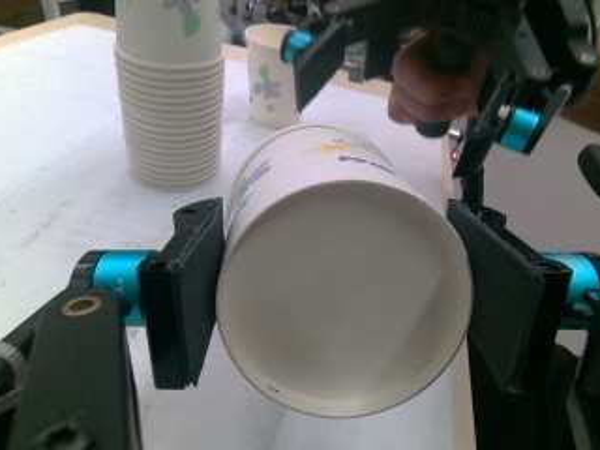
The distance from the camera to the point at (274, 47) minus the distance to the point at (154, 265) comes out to 0.272 metres.
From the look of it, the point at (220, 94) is 0.288 metres from the camera.
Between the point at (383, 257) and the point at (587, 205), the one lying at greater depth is the point at (587, 205).
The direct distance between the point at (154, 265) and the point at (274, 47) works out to 0.316 metres.
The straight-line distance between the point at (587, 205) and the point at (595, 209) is 0.025 metres.
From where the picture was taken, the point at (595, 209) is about 1.377 metres away.
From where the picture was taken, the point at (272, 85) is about 0.372 metres away.
